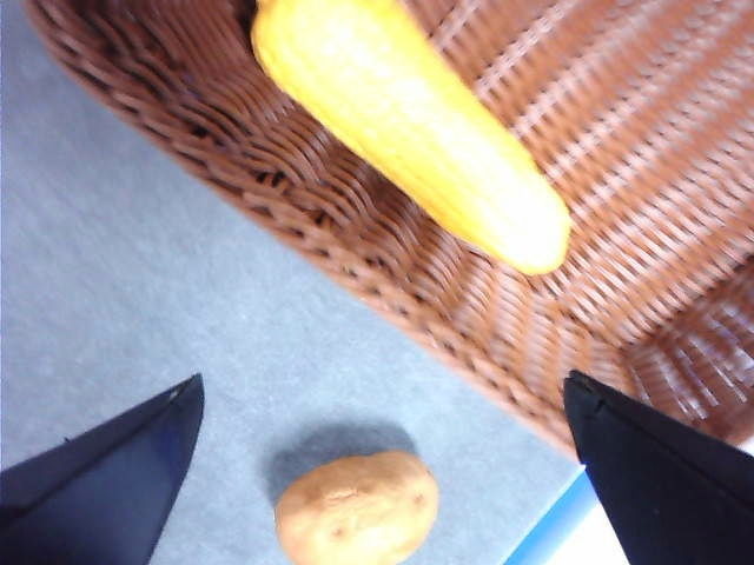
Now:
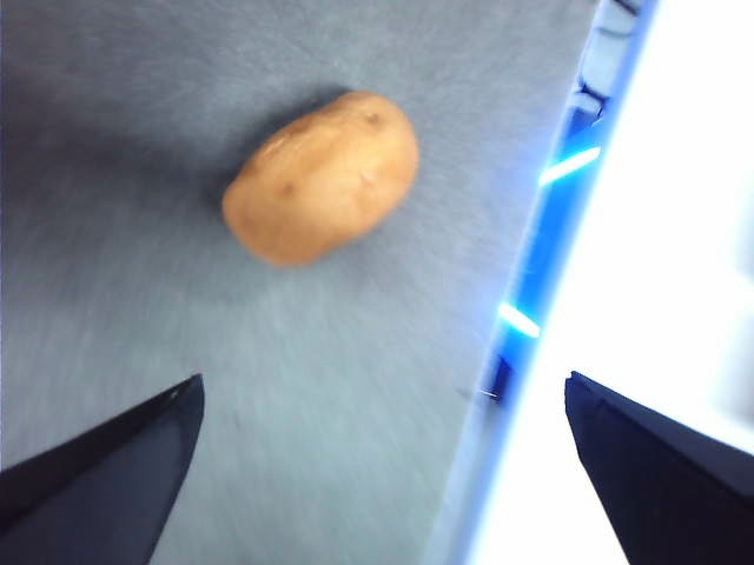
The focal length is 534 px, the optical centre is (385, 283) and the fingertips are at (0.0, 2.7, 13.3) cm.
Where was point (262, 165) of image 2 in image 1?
[326, 505]
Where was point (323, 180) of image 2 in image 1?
[366, 539]
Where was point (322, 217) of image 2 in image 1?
[353, 563]
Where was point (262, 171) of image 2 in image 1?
[324, 510]
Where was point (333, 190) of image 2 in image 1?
[369, 549]
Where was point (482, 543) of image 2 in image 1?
out of view
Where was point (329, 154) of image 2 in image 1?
[378, 521]
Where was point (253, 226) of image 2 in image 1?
[301, 549]
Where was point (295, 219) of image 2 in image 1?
[334, 557]
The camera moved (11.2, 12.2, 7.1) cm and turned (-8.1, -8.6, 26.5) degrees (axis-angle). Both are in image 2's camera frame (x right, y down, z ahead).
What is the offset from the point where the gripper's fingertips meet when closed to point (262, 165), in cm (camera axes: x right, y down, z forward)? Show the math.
Same point in image 1: (326, 505)
Lens distortion: small
Corrected for the turn = (326, 505) rotated by (8.1, 8.6, -26.5) degrees = (489, 410)
Disparity in y = 410 - 165 = 245 px
Pixels from centre = 410 - 283 = 127 px
Depth = (focal length * move down - pixels from centre * move ahead) / disparity = (534 * 12.2 - 127 * 7.1) / 245 = (6514.8 - 901.7) / 245 = 5613.1 / 245 = 22.9 cm
Right of the camera = (x - centre x) * depth / focal length = (262 - 385) * 22.9 / 534 = -5.3 cm
Down from the camera = (y - centre y) * depth / focal length = (165 - 283) * 22.9 / 534 = -5.1 cm
From the fingertips = (right, down, depth) - fingertips = (-5.3, -5.1, 22.9) - (0.0, 2.7, 13.3) = (-5.3, -7.8, 9.6) cm
If I closed now, would that point be between the fingertips? no
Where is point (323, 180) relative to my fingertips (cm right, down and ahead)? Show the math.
Same point in image 1: (366, 539)
Lens distortion: small
Corrected for the turn = (366, 539) rotated by (8.1, 8.6, -26.5) degrees = (539, 423)
Disparity in y = 423 - 180 = 243 px
Pixels from centre = 423 - 283 = 140 px
Depth = (focal length * move down - pixels from centre * move ahead) / disparity = (534 * 12.2 - 140 * 7.1) / 243 = (6514.8 - 994) / 243 = 5520.8 / 243 = 22.7 cm
Right of the camera = (x - centre x) * depth / focal length = (323 - 385) * 22.7 / 534 = -2.6 cm
Down from the camera = (y - centre y) * depth / focal length = (180 - 283) * 22.7 / 534 = -4.4 cm
From the fingertips = (right, down, depth) - fingertips = (-2.6, -4.4, 22.7) - (0.0, 2.7, 13.3) = (-2.6, -7.1, 9.4) cm
If I closed now, would that point be between the fingertips? no
